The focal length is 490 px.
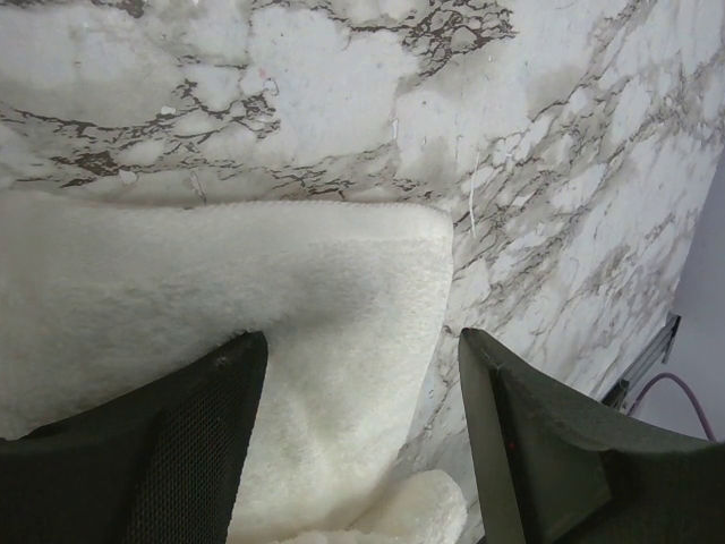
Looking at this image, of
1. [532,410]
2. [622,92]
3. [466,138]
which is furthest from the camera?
[622,92]

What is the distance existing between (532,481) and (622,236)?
38.3cm

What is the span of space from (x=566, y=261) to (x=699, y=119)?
27.7 cm

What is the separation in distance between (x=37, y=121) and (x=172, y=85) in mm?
29

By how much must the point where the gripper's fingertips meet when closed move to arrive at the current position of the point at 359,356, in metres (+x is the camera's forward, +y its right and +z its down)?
(0.023, 0.000, 0.009)

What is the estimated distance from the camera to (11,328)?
0.101 m

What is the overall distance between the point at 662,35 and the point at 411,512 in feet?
1.113

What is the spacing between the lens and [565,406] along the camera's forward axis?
84 millimetres

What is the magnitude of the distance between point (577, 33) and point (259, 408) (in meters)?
0.229

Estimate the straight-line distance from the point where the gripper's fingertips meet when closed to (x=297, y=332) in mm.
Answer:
19

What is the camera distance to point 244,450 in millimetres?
126

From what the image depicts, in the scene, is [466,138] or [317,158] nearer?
[317,158]

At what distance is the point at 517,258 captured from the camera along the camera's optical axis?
0.899 feet

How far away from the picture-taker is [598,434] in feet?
0.226

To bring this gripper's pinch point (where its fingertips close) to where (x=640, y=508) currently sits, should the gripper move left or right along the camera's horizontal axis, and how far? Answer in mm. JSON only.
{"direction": "right", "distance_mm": 31}

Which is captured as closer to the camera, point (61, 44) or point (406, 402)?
point (61, 44)

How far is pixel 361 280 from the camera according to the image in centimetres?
15.6

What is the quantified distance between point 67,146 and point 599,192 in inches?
12.68

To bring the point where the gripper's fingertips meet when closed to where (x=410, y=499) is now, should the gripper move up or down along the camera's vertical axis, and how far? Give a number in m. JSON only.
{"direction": "down", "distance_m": 0.078}

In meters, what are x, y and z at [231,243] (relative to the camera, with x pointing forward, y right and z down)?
(0.122, -0.032, -0.007)

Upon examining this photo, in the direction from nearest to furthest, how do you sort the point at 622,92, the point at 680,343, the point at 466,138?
the point at 466,138 → the point at 622,92 → the point at 680,343

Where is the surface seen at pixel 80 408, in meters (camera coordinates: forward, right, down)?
(0.113, -0.064, 0.031)

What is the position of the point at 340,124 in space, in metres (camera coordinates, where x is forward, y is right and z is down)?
(0.152, -0.007, -0.045)

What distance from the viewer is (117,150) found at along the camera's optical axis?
0.110 meters

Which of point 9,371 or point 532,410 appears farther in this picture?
point 9,371

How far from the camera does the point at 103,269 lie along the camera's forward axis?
10.4 cm

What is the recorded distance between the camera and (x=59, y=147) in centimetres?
10.2
